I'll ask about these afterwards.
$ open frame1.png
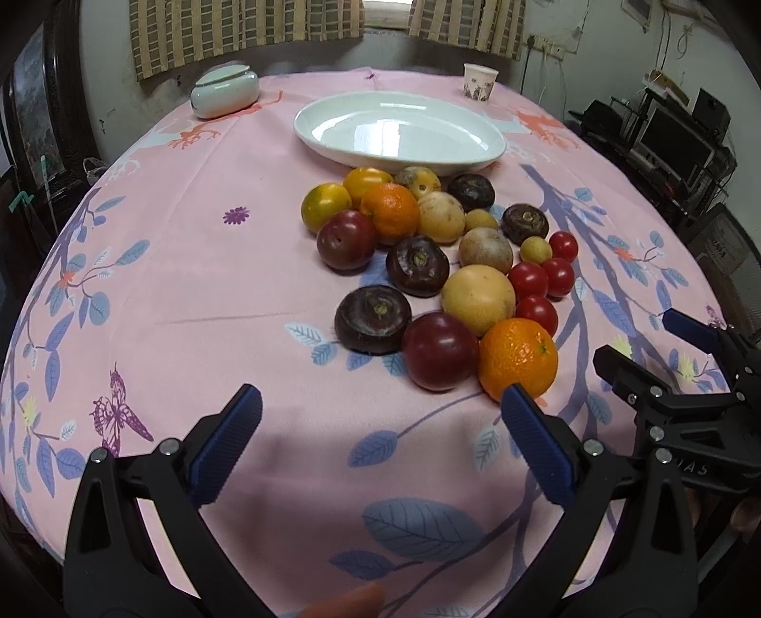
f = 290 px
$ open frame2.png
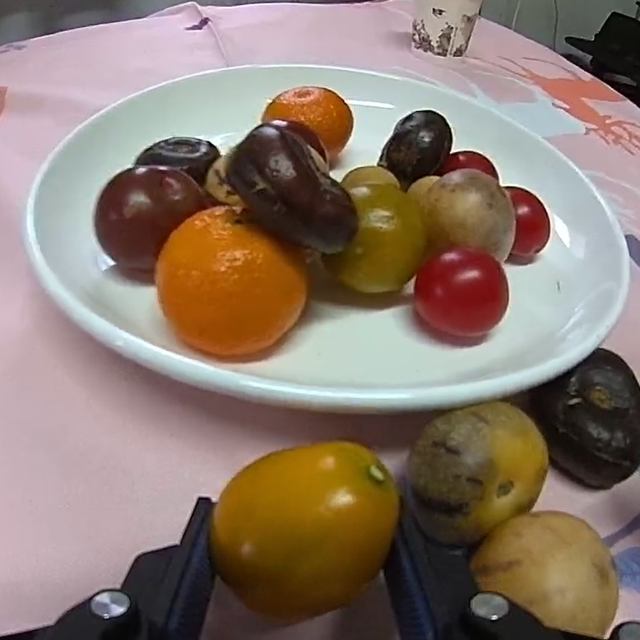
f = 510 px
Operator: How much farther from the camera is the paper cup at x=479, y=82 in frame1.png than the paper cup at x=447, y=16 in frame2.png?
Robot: 83 mm.
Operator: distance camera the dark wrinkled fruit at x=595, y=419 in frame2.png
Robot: 137 mm.
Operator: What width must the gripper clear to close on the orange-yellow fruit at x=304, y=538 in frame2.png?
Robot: 40 mm.
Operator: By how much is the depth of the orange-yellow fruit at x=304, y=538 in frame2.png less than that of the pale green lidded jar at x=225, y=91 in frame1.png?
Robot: 269 mm.
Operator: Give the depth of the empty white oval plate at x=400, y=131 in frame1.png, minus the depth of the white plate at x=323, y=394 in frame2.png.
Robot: 218 mm.
